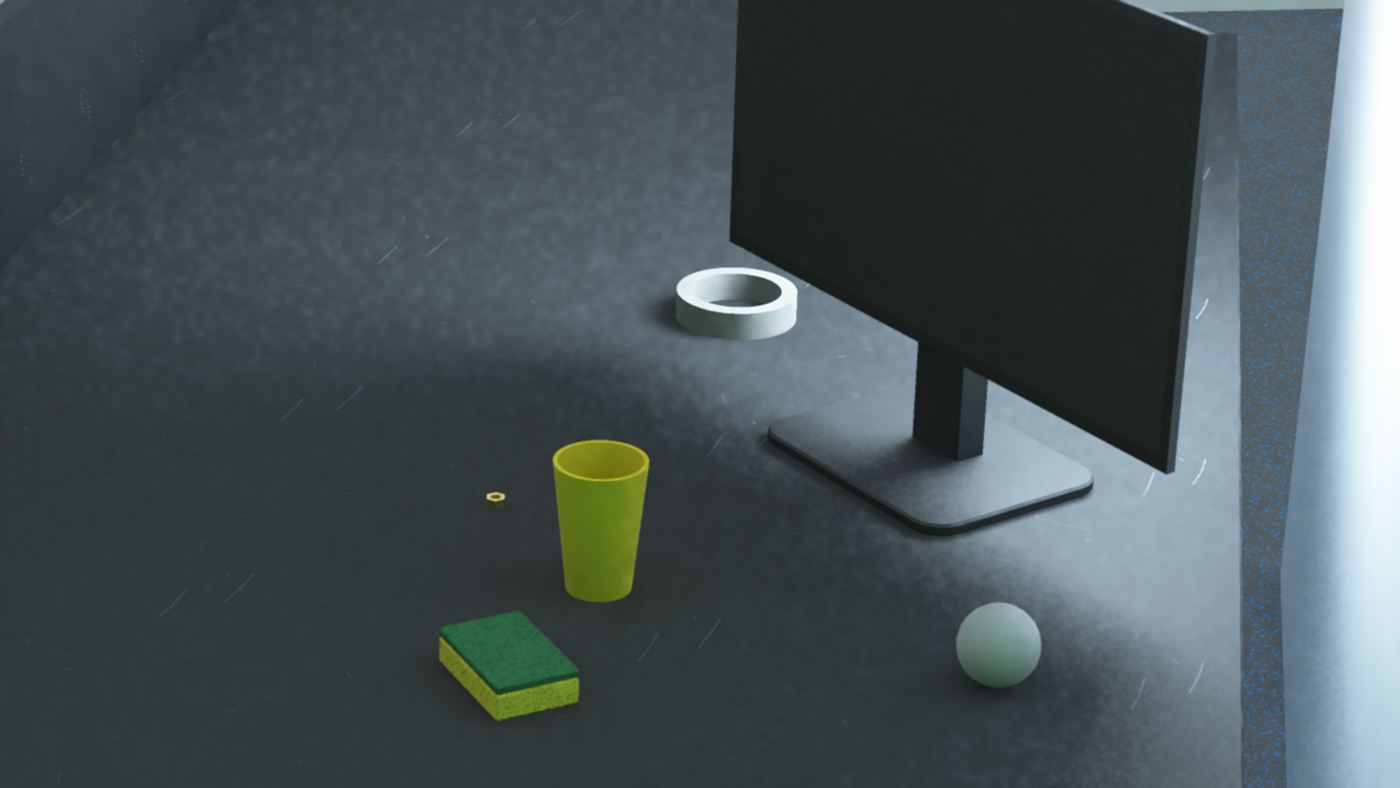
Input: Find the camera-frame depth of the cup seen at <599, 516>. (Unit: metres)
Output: 2.36 metres
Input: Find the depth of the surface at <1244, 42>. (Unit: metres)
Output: 5.68 metres
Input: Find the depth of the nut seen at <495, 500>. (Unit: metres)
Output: 2.52 metres
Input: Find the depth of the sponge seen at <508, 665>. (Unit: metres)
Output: 2.25 metres
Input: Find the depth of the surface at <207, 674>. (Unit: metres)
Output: 2.28 metres
